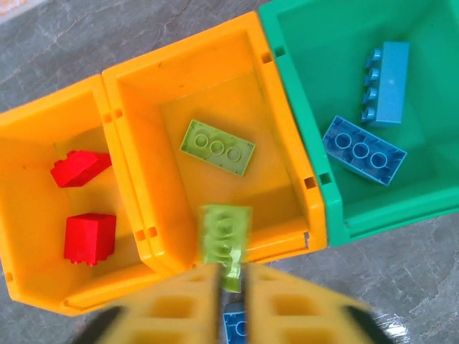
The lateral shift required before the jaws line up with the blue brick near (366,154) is 4.3 inches to the right.
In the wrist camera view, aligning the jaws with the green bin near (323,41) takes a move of 3.1 inches to the right and 2.6 inches up.
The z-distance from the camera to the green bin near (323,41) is 9.6 inches.
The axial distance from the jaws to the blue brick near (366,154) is 5.7 inches.
